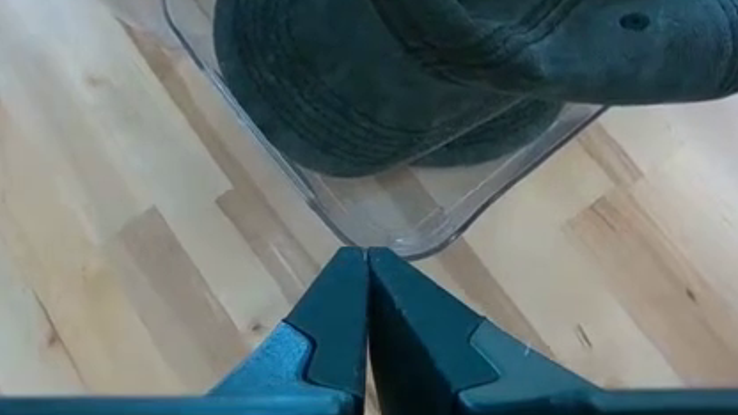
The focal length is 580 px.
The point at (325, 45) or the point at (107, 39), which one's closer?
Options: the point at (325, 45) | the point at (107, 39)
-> the point at (325, 45)
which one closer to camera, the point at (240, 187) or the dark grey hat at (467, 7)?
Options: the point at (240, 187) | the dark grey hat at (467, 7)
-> the dark grey hat at (467, 7)
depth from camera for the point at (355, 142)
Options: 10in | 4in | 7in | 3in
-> 10in
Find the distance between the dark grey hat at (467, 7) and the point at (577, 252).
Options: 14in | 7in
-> 7in
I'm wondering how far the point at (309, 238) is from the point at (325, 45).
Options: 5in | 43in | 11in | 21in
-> 5in
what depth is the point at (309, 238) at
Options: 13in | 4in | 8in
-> 13in
